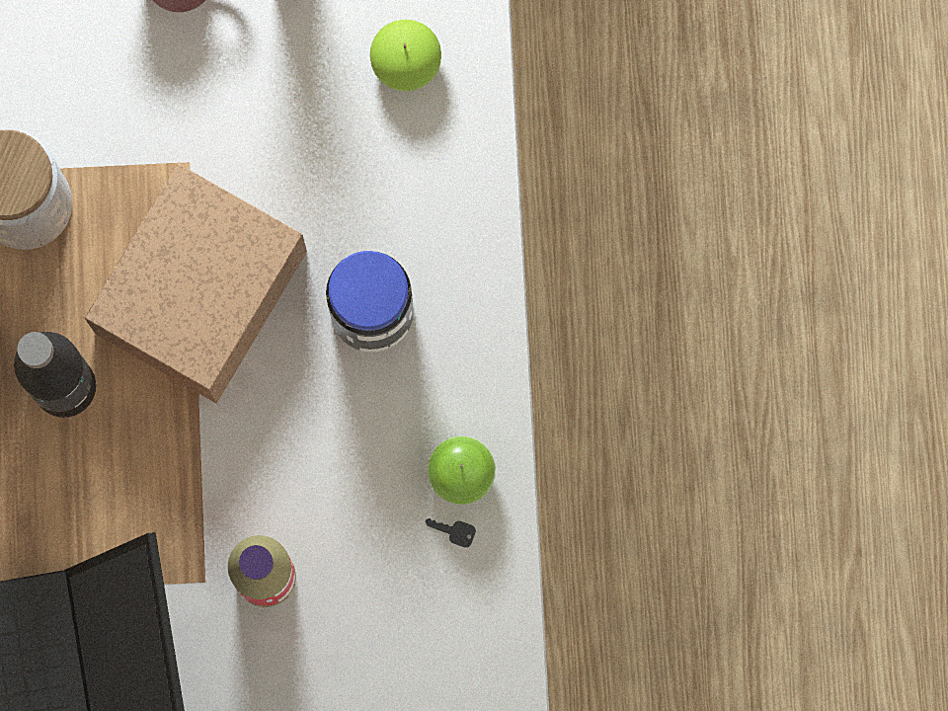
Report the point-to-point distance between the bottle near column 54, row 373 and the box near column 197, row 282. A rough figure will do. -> approximately 0.2 metres
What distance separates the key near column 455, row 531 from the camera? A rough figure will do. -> approximately 3.3 metres
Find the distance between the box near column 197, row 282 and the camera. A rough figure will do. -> approximately 3.3 metres
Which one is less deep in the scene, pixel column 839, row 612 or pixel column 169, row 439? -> pixel column 169, row 439
